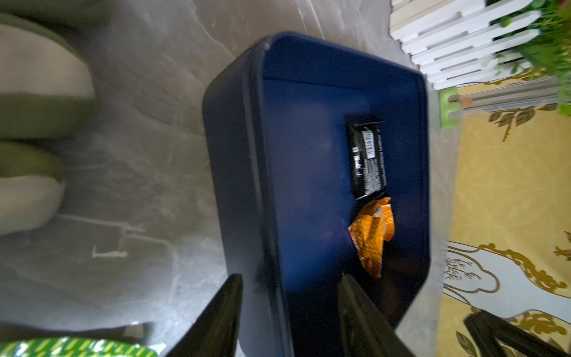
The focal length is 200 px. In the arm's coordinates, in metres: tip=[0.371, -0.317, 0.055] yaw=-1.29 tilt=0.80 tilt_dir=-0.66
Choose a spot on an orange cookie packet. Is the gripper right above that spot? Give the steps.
Orange cookie packet: pixel (371, 228)
Going straight down, the gripper lands at: (239, 251)
Error right in the image ~ 0.126 m
Error up in the image ~ -0.004 m
Image right, in the arm's axes = (cos(yaw), sin(yaw)) = (cos(-1.29), sin(-1.29)) = (0.277, -0.961)
Image up, in the arm's axes = (-sin(yaw), cos(yaw)) = (0.961, 0.277)
Move = error right * image right + error up * image up = 0.126 * (0.277, -0.961) + (-0.004) * (0.961, 0.277) = (0.031, -0.122) m
Goal = tip + move = (0.371, -0.317) + (0.031, -0.122) = (0.402, -0.439) m
Distance to move = sqrt(0.031**2 + (-0.122)**2) = 0.126 m
Lined up (within 0.02 m)? 0.126 >= 0.02, so no
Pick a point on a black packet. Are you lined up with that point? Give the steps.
Black packet: pixel (363, 134)
Going straight down, the gripper lands at: (239, 251)
Error right in the image ~ 0.128 m
Error up in the image ~ 0.083 m
Image right, in the arm's axes = (cos(yaw), sin(yaw)) = (cos(-1.29), sin(-1.29)) = (0.277, -0.961)
Image up, in the arm's axes = (-sin(yaw), cos(yaw)) = (0.961, 0.277)
Move = error right * image right + error up * image up = 0.128 * (0.277, -0.961) + 0.083 * (0.961, 0.277) = (0.115, -0.100) m
Goal = tip + move = (0.371, -0.317) + (0.115, -0.100) = (0.486, -0.417) m
Distance to move = sqrt(0.115**2 + (-0.100)**2) = 0.152 m
Lined up (within 0.02 m)? 0.152 >= 0.02, so no
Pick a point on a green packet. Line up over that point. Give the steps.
Green packet: pixel (64, 346)
Going straight down, the gripper lands at: (239, 251)
Error right in the image ~ -0.080 m
Error up in the image ~ -0.015 m
Image right, in the arm's axes = (cos(yaw), sin(yaw)) = (cos(-1.29), sin(-1.29)) = (0.277, -0.961)
Image up, in the arm's axes = (-sin(yaw), cos(yaw)) = (0.961, 0.277)
Move = error right * image right + error up * image up = -0.080 * (0.277, -0.961) + (-0.015) * (0.961, 0.277) = (-0.037, 0.073) m
Goal = tip + move = (0.371, -0.317) + (-0.037, 0.073) = (0.334, -0.244) m
Distance to move = sqrt((-0.037)**2 + 0.073**2) = 0.082 m
Lined up before the move (within 0.02 m)? 0.082 >= 0.02, so no
